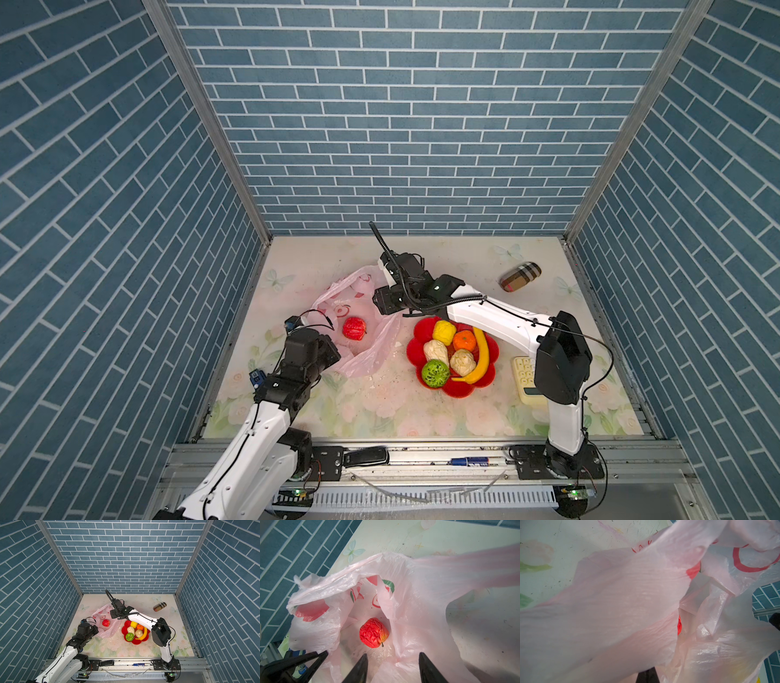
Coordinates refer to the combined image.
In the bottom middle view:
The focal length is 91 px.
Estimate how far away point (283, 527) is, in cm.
30.2
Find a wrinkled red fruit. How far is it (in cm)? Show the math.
Location: (374, 632)
Opposite edges: (363, 624), (382, 643)
Span in pixels = sqrt((382 - 363)**2 + (643 - 624)**2) = 27 px
Actual span ~ 6.5 cm
Depth = focal length * actual span / span in pixels = 91 * 6.5 / 27 = 21.9 cm
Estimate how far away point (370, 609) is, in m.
0.30
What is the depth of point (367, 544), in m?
0.40
